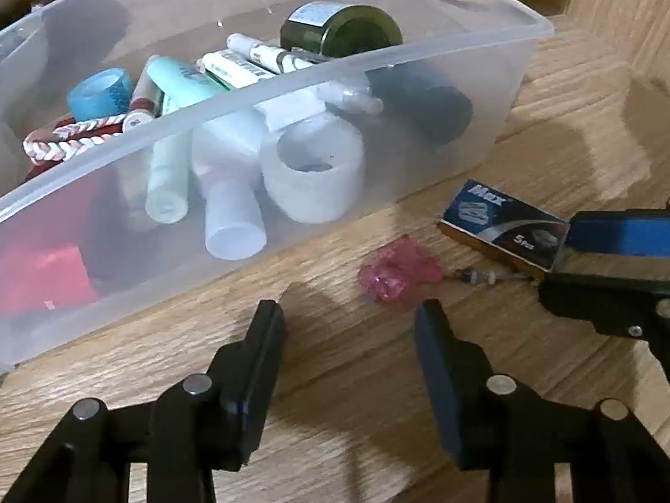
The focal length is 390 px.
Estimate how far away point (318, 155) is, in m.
0.11
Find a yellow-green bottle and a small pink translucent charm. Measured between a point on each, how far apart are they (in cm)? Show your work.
Yellow-green bottle: at (329, 29), depth ~ 14.1 cm
Small pink translucent charm: at (400, 265), depth ~ 13.9 cm
Offset across the image ~ 9.5 cm
Depth offset = 14.1 - 13.9 = 0.2 cm
Total distance = sqrt(offset across the image**2 + depth offset**2) = sqrt(9.5**2 + 0.2**2) = 9.5 cm
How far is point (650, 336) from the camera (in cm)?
8.6
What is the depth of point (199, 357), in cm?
11.9
